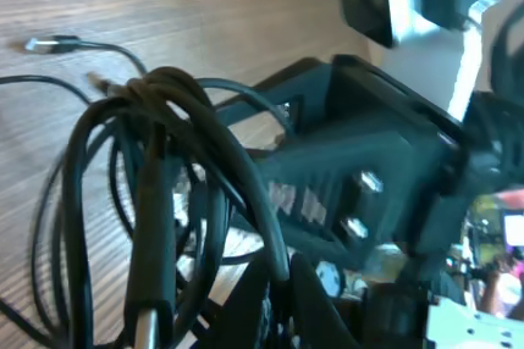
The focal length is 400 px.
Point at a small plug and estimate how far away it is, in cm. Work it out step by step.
Location: (56, 44)
Edges: (24, 46), (80, 43)
Span in the image = √((80 - 24)² + (46 - 43)²) = 56 px
True span ≈ 3.5 cm
Depth = focal length · true span / span in the image = 400 · 3.5 / 56 = 25.0 cm
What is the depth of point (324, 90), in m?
0.18
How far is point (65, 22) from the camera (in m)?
0.27
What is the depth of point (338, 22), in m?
0.71
